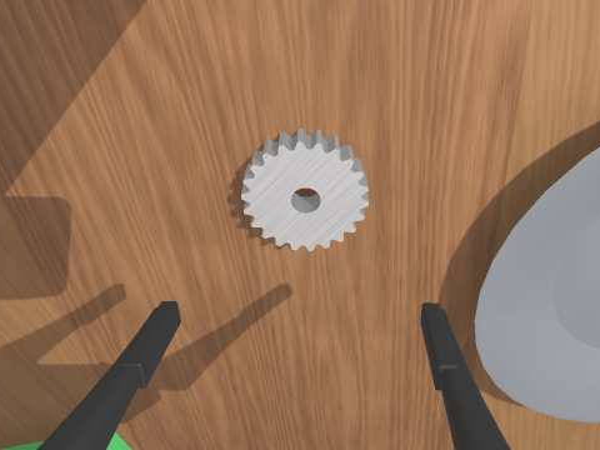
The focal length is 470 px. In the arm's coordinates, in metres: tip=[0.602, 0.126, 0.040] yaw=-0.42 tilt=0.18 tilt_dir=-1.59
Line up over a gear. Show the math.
Gear: pixel (305, 170)
Going straight down, the gripper lands at: (303, 188)
Error right in the picture: about 0.003 m
Error up in the picture: about 0.016 m
Picture right, in the arm's axes = (cos(yaw), sin(yaw)) = (cos(-0.42), sin(-0.42)) = (0.913, -0.408)
Picture up, in the arm's axes = (-sin(yaw), cos(yaw)) = (0.408, 0.913)
Move = error right * picture right + error up * picture up = 0.003 * (0.913, -0.408) + 0.016 * (0.408, 0.913) = (0.009, 0.013) m
Target = tip + move = (0.602, 0.126) + (0.009, 0.013) = (0.611, 0.139) m
Length of the move = sqrt(0.009^2 + 0.013^2) = 0.016 m
Lined up before the move (within 0.02 m)? 0.016 < 0.02, so yes
